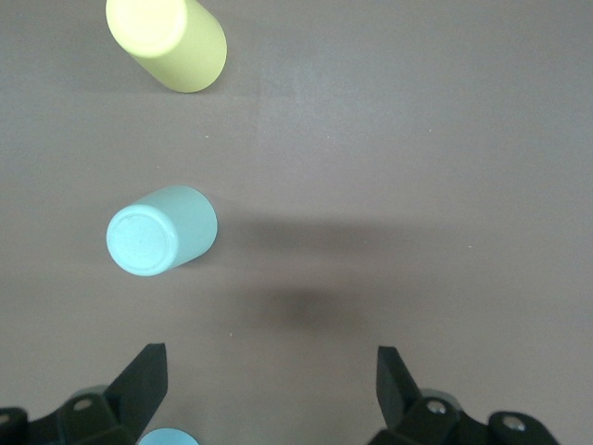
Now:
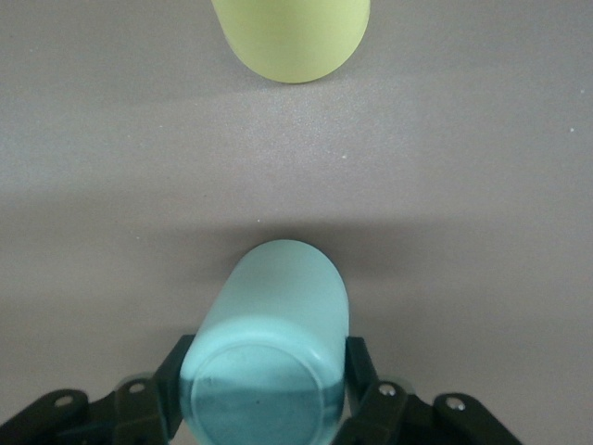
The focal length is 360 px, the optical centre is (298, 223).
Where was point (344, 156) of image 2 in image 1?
[207, 136]
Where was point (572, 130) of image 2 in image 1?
[328, 136]
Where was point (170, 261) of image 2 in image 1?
[107, 184]
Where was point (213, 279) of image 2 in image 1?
[130, 197]
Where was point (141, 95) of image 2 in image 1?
[96, 87]
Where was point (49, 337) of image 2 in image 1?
[31, 222]
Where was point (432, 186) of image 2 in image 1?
[253, 158]
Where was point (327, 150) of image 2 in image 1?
[198, 132]
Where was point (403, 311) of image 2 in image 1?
[233, 226]
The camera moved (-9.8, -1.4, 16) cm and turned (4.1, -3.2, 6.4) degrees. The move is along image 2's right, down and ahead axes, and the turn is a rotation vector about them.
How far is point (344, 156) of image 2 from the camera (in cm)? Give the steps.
Match in image 1: (207, 136)
Lens distortion: small
Without the rotation = (207, 136) rotated by (-4.1, 3.2, -6.4) degrees = (222, 173)
Disparity in x = 222 - 344 = -122 px
Pixels from centre = 222 - 298 = -76 px
Depth = (focal length · move right - pixels from centre · move ahead) / disparity = (360 · (-9.8) - (-76) · 16) / (-122) = (-3528 - (-1216)) / (-122) = -2312 / (-122) = 19.0 cm
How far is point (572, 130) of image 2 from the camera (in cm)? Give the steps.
Match in image 1: (328, 136)
Lens distortion: small
Without the rotation = (328, 136) rotated by (-4.1, 3.2, -6.4) degrees = (339, 159)
Disparity in x = 339 - 572 = -233 px
Pixels from centre = 339 - 298 = 41 px
Depth = (focal length · move right - pixels from centre · move ahead) / disparity = (360 · (-9.8) - 41 · 16) / (-233) = (-3528 - 656) / (-233) = -4184 / (-233) = 18.0 cm
